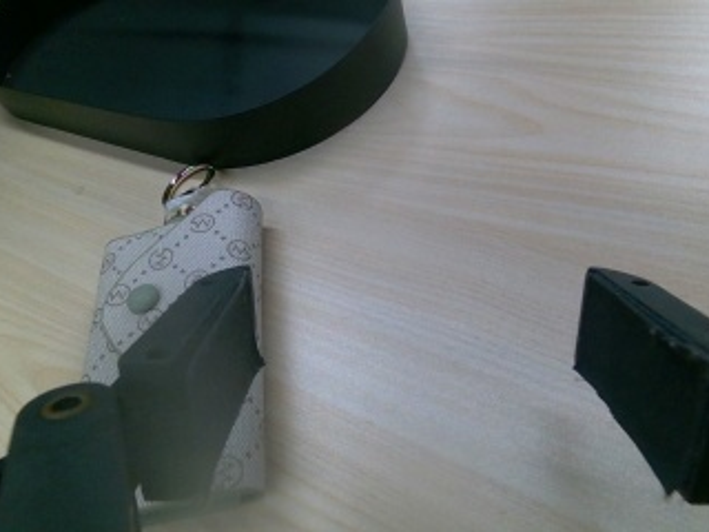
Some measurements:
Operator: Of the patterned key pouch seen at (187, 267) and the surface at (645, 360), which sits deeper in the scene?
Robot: I think the patterned key pouch seen at (187, 267).
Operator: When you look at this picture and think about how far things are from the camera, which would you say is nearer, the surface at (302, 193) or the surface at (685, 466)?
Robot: The surface at (685, 466), I think.
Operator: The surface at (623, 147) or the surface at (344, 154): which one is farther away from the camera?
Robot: The surface at (344, 154), it's more distant.
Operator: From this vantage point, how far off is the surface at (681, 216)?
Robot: Depth: 6.1 inches.
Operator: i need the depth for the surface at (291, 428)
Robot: Estimated at 6.0 inches.
